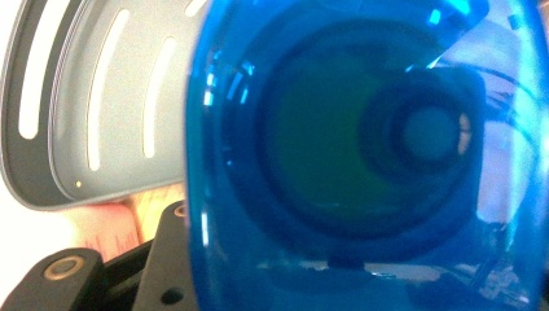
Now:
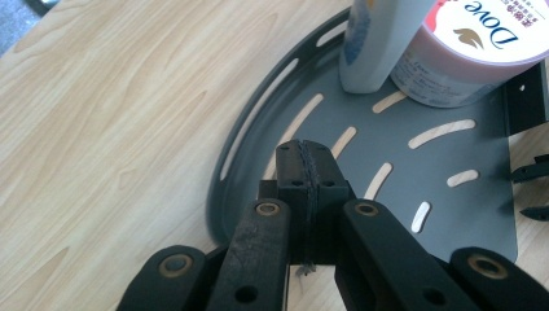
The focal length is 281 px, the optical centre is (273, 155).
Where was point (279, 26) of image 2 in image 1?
out of view
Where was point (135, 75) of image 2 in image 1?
out of view
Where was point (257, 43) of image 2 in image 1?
out of view
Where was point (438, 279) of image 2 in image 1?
on the gripper
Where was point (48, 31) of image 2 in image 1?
out of view
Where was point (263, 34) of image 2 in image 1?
out of view
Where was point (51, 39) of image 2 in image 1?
out of view
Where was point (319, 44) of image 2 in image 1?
out of view
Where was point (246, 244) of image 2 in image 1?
on the gripper
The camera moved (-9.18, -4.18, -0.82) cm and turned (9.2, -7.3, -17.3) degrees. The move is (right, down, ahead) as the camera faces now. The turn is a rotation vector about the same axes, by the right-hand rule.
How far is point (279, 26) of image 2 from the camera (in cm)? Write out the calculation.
Match in image 1: out of view, so can't triangulate
Depth ~ 25.8 cm
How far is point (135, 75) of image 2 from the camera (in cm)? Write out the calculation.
Match in image 1: out of view, so can't triangulate
Depth ~ 26.1 cm
